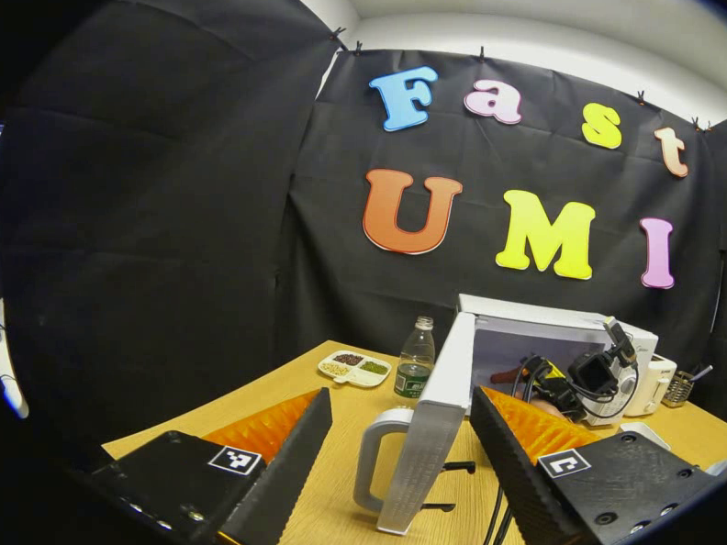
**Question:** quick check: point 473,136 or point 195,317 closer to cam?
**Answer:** point 195,317

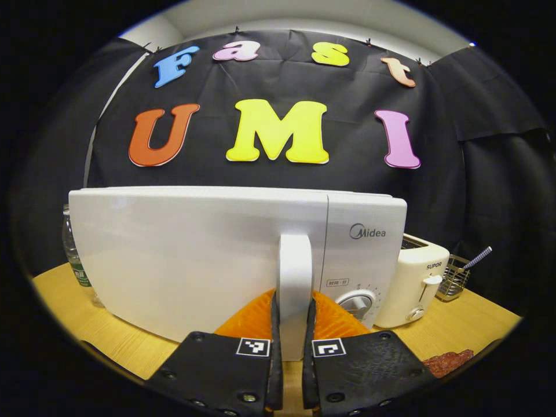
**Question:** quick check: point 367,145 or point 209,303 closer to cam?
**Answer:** point 209,303

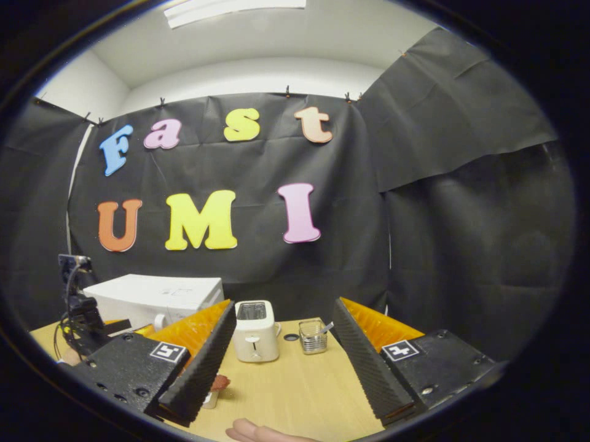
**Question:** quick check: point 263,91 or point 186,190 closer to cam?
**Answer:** point 186,190

